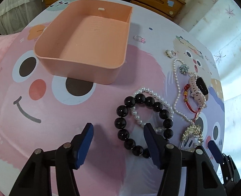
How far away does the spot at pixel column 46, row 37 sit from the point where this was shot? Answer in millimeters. ~112 mm
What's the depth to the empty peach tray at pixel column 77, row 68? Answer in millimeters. ~113 mm
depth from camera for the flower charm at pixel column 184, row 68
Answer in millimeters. ~205 mm
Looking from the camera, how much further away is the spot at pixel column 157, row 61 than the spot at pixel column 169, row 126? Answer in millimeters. ~49 mm
